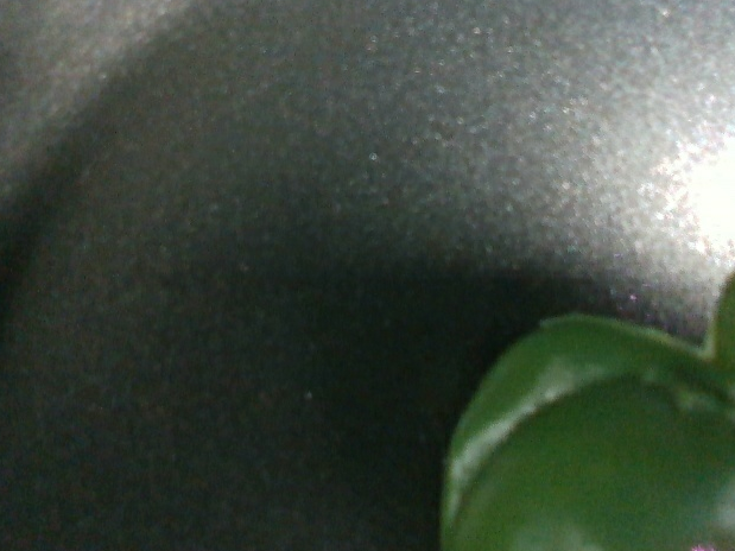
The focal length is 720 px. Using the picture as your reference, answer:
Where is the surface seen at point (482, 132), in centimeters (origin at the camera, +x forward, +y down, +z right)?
(8.3, -1.6, 1.3)

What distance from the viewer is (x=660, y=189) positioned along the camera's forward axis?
0.271 feet

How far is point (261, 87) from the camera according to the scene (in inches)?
3.29

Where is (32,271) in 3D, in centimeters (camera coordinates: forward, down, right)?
(8.4, 0.0, -3.8)

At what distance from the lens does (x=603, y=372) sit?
57mm

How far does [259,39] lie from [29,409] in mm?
50

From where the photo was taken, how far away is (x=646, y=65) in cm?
8.3

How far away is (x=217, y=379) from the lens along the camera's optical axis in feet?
0.27

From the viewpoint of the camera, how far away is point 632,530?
0.150 feet

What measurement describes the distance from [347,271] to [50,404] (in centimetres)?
3.7

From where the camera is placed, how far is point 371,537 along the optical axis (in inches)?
3.27

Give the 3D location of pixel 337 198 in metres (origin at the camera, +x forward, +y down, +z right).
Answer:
(0.083, -0.009, -0.003)

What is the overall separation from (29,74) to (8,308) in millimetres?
26

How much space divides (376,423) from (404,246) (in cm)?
2.1

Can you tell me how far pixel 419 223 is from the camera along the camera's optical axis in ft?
0.27

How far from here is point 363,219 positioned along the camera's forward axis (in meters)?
0.08

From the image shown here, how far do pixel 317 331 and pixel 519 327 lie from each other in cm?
2.3
